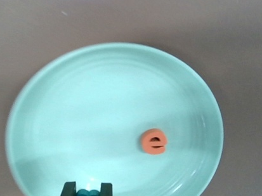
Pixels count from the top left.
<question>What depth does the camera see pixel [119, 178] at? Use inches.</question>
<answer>10.2 inches</answer>
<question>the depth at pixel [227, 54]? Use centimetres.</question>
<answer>23.7 centimetres</answer>
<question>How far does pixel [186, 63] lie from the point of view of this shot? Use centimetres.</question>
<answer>23.4 centimetres</answer>
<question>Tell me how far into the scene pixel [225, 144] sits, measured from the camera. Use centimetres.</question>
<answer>26.6 centimetres</answer>
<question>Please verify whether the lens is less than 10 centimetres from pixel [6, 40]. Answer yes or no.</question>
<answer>no</answer>
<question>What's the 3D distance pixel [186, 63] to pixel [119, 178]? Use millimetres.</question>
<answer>136 millimetres</answer>
